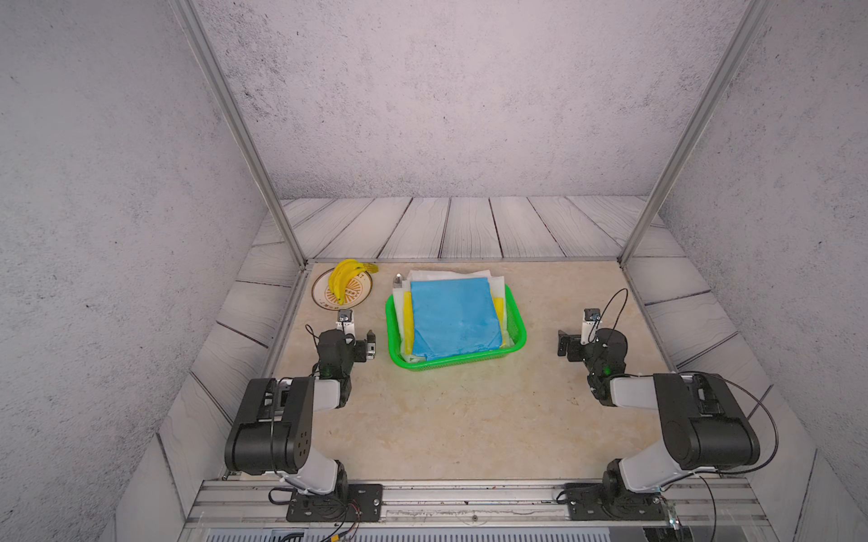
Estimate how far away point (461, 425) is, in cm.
86.6
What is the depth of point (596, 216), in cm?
113.8
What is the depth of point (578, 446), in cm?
83.1
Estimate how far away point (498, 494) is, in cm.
76.2
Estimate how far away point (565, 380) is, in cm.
93.6
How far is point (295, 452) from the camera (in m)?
0.453
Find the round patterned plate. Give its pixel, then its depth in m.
(358, 289), 1.146 m
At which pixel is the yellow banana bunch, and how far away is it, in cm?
(344, 270), 112.4 cm
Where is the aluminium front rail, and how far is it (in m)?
(539, 510), 0.742 m
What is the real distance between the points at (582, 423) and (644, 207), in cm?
70.5
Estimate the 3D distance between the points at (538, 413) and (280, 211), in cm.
97.4
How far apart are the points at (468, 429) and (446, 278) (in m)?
0.416
